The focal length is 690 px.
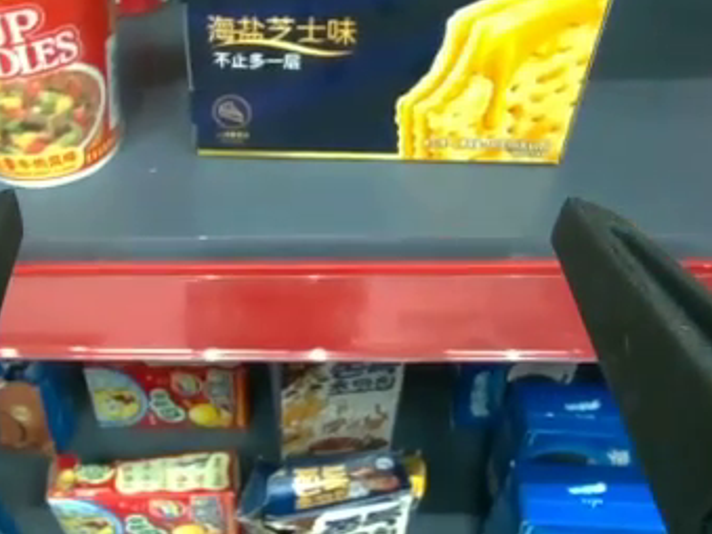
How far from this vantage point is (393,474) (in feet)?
1.59

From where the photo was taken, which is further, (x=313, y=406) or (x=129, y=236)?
(x=313, y=406)

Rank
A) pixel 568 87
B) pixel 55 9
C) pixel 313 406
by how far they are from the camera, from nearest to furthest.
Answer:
pixel 55 9
pixel 568 87
pixel 313 406

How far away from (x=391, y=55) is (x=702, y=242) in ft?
0.45

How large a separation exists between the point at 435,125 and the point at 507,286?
0.07m

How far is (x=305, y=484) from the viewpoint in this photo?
1.554 feet

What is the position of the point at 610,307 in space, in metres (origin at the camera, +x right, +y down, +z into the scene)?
(0.039, 0.006, 0.116)

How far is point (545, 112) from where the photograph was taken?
0.30 meters

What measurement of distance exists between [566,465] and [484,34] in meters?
0.38

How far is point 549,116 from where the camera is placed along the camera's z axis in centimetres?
29.8

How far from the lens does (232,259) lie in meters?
0.26

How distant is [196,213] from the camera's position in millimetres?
272

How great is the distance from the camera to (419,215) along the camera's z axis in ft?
0.92

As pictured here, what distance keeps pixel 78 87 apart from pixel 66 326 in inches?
3.72

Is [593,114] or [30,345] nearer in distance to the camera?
[30,345]

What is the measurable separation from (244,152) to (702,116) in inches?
8.61

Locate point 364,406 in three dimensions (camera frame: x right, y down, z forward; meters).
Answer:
(0.005, 0.121, 0.611)

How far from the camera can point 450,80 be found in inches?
11.14

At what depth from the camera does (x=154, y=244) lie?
10.19 inches

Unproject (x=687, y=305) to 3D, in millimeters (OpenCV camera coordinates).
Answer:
(46, 5, 106)

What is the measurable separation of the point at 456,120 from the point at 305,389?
34.3cm

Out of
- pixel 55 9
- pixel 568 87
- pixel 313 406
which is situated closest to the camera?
pixel 55 9

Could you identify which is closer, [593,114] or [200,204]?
[200,204]
